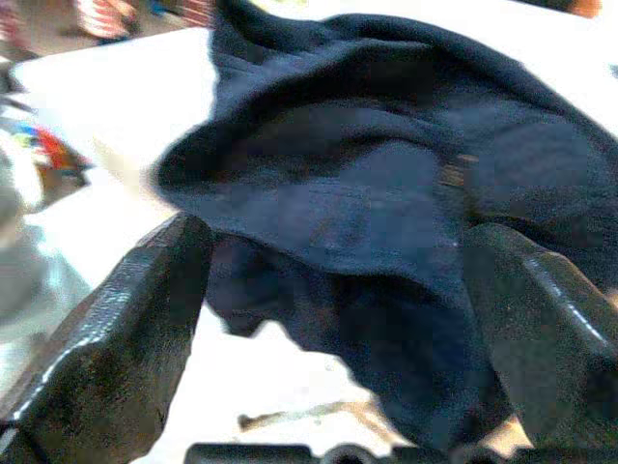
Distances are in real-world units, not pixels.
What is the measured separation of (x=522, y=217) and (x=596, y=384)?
0.057 meters

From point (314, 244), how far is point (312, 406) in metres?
0.787

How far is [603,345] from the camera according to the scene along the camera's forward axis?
60mm

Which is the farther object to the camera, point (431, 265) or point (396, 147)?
point (396, 147)

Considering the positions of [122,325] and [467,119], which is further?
[467,119]

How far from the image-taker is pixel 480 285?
0.301 feet

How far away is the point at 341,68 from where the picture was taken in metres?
0.137

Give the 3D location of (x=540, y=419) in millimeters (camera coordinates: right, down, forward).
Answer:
(41, 34, 70)

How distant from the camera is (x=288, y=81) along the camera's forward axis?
0.132 m

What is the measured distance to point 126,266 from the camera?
71 mm

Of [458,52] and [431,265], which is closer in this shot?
[431,265]

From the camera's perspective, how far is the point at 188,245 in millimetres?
82

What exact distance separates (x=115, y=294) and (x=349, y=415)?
0.831 m

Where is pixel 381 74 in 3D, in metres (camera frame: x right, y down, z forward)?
(0.026, -0.056, 0.143)

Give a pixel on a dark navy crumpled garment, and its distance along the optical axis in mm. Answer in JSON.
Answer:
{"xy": [386, 193], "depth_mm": 121}

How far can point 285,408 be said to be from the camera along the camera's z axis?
78.9cm

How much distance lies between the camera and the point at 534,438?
7.1cm
